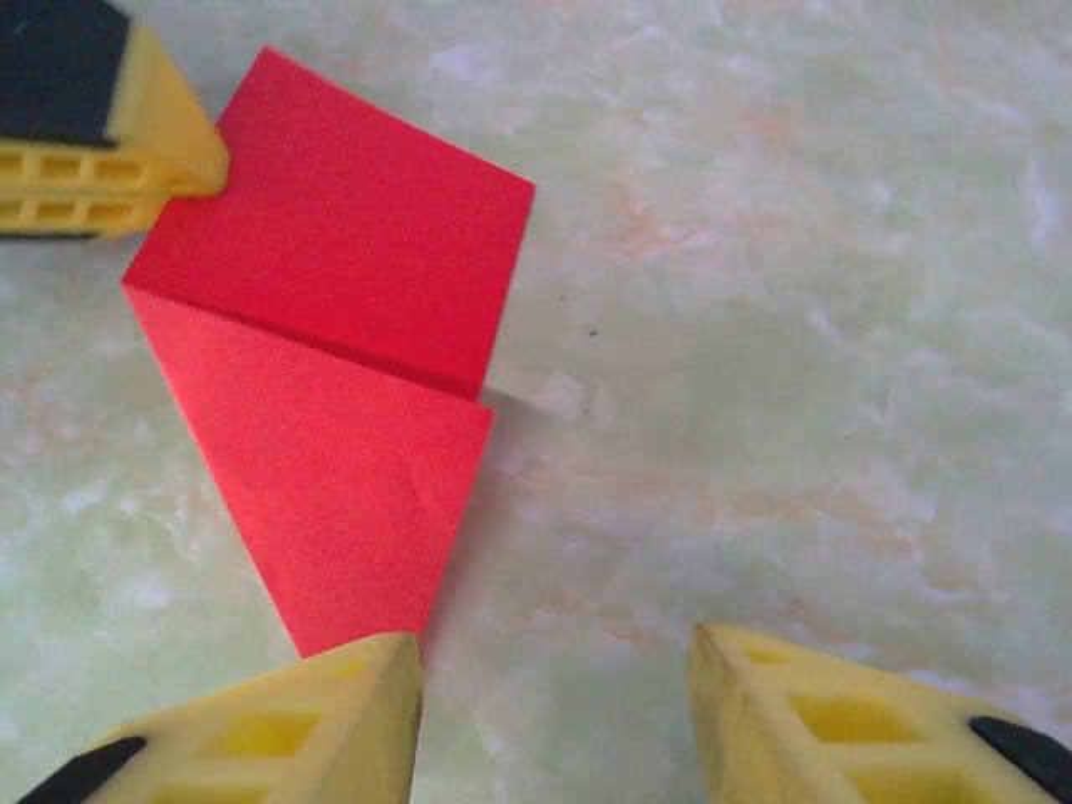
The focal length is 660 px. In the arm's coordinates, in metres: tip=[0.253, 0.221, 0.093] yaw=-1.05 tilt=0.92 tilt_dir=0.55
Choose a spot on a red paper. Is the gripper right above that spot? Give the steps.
Red paper: at (319, 305)
Spot straight below the gripper: (567, 698)
Error right in the picture: about -0.068 m
Error up in the picture: about 0.102 m
Picture right, in the arm's axes = (cos(yaw), sin(yaw)) = (cos(-1.05), sin(-1.05)) = (0.498, -0.867)
Picture up, in the arm's axes = (-sin(yaw), cos(yaw)) = (0.867, 0.498)
Move = error right * picture right + error up * picture up = -0.068 * (0.498, -0.867) + 0.102 * (0.867, 0.498) = (0.055, 0.110) m
Target = tip + move = (0.253, 0.221) + (0.055, 0.110) = (0.308, 0.331) m
Length of the move = sqrt(0.055^2 + 0.110^2) = 0.123 m
Lined up (within 0.02 m)? 0.123 >= 0.02, so no
